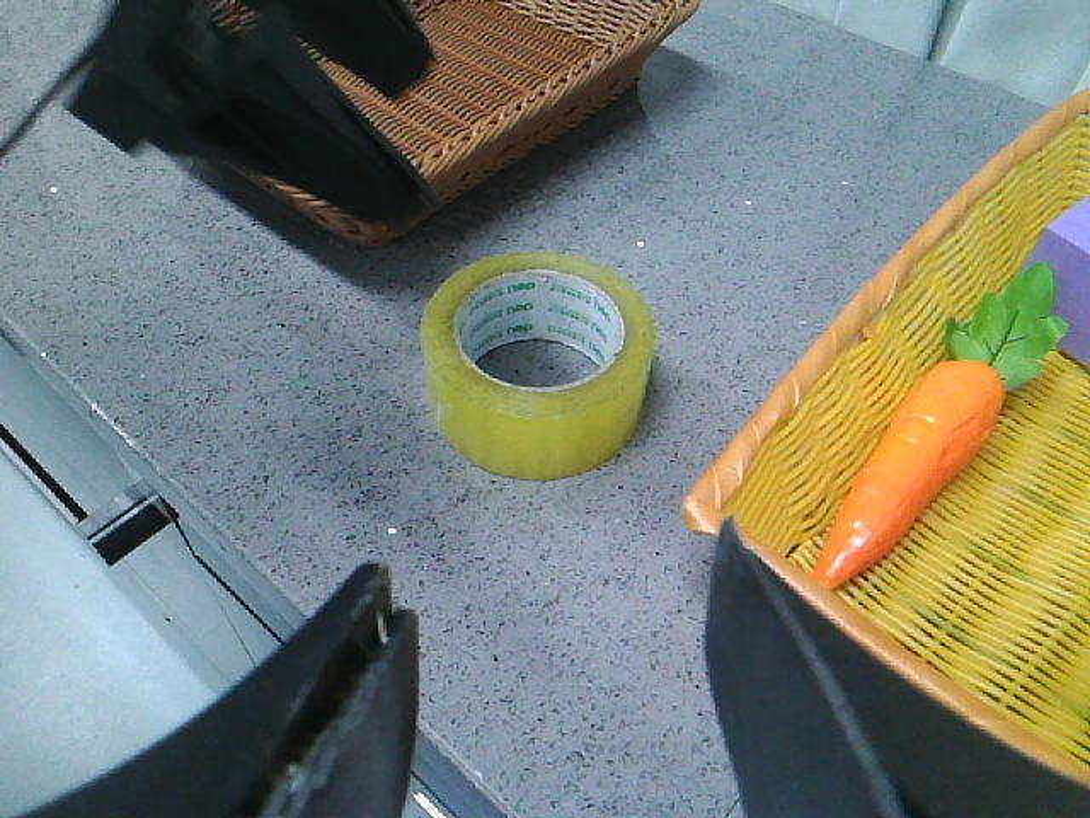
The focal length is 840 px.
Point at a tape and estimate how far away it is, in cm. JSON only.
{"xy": [532, 433], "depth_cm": 37.0}
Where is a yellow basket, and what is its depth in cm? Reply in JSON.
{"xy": [975, 609], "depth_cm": 35.1}
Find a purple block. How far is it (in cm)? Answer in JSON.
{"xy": [1065, 242], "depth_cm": 41.2}
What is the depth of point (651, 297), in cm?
48.5
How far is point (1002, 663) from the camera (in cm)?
33.7
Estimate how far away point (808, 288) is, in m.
0.493
